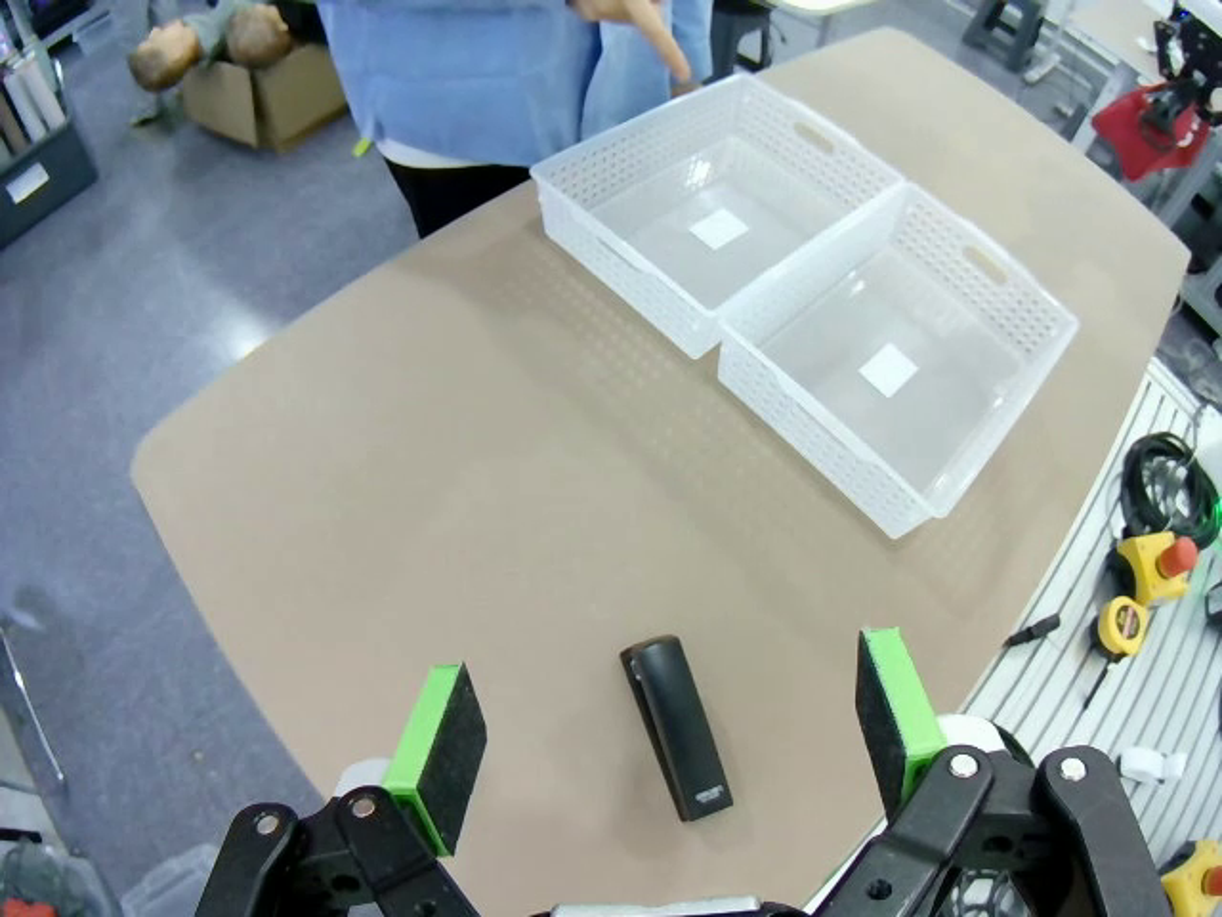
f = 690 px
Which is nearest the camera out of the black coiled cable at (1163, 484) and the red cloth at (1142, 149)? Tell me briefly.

Going with the red cloth.

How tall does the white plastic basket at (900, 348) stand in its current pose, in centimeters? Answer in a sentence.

It stands 7.3 centimeters high.

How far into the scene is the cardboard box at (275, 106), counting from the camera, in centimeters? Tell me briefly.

178.4 centimeters from the camera.

